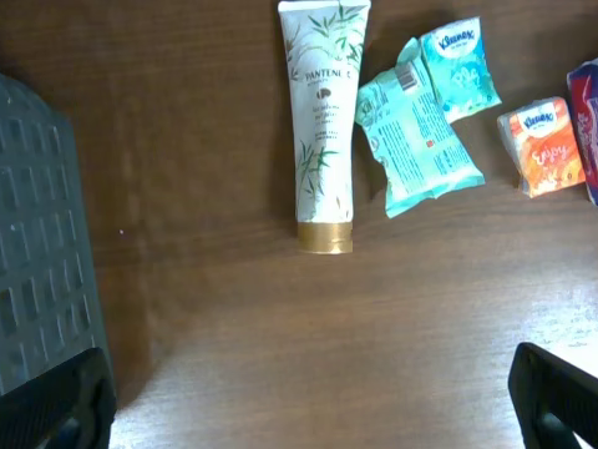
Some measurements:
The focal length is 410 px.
**If the picture were flipped upside down, would the teal wipes packet at (419, 151) be below the Pantene tube?**
no

**If the robot turns its camera a little to the left, does the teal wipes packet at (419, 151) move toward the middle of the view?**
no

**In a copy of this image mirrored left-to-right, is the Pantene tube to the left or right of the orange pack?**
right

**Filling the blank in 'the teal wipes packet at (419, 151) is to the ___ of the orange pack', which word makes it false, left or right?**
right

